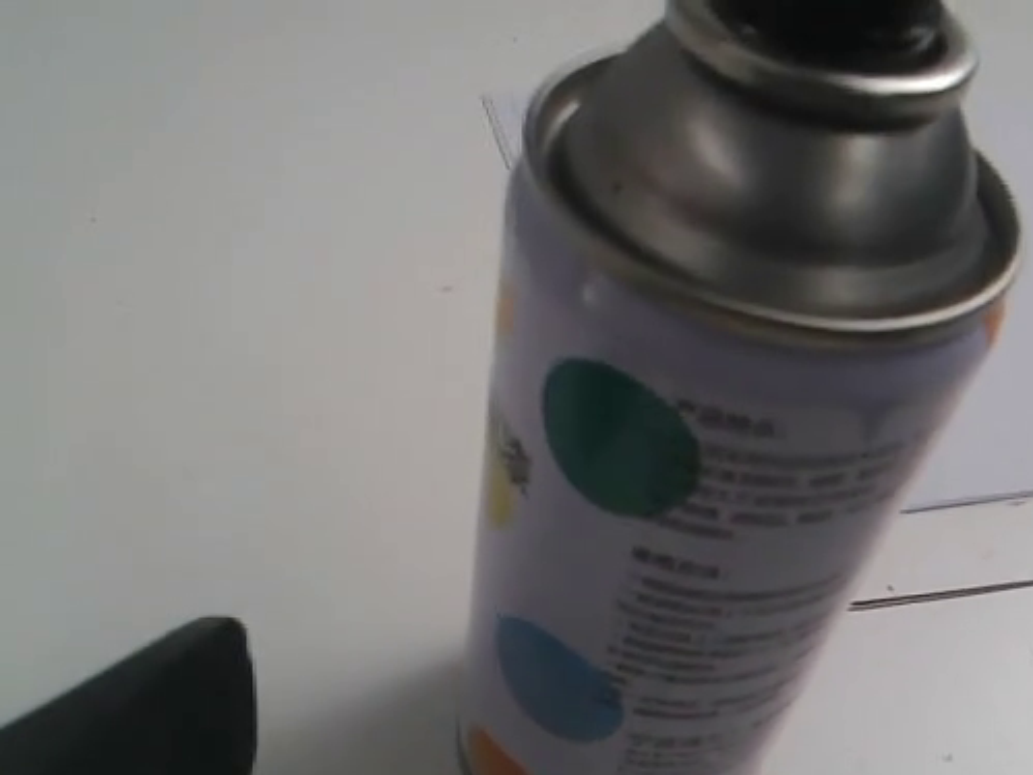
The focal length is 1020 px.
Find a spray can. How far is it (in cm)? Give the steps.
Position in the image: (704, 521)
Opposite edges: (490, 417), (925, 453)
Size in the image = √((925 - 490)² + (453 - 417)²) = 436 px
Actual size ≈ 5.4 cm
Distance = focal length × actual size / size in the image = 1020 × 5.4 / 436 = 12.6 cm
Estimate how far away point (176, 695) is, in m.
0.089
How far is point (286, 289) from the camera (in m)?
0.290
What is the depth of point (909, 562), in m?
0.261
